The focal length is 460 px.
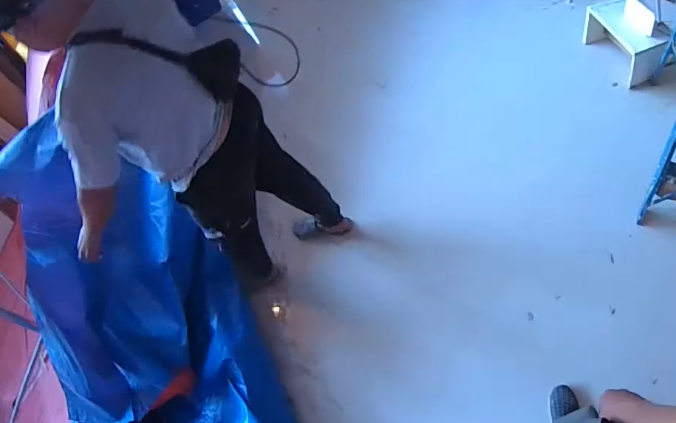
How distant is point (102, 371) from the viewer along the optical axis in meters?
1.629

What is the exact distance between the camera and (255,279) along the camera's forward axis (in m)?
1.767

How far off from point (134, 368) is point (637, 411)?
66.78 inches

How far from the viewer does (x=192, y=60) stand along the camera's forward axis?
95.6 centimetres

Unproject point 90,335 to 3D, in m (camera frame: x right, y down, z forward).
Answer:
(-1.099, 0.496, 1.709)

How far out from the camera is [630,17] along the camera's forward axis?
1.565 m

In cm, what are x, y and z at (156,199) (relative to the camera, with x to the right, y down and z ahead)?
(-76.5, -5.5, 179.3)

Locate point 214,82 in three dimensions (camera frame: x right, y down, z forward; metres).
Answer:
(-0.314, -0.312, 1.064)

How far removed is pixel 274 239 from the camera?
2.042 meters

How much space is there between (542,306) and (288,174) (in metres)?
1.064

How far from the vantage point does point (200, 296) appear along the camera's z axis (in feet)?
5.647

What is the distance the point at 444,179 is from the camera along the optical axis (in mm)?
1938

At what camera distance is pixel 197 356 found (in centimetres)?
165.4

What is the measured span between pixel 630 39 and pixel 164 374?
2342mm

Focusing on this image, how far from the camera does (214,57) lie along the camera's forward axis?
40.34 inches

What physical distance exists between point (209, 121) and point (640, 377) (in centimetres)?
161.6
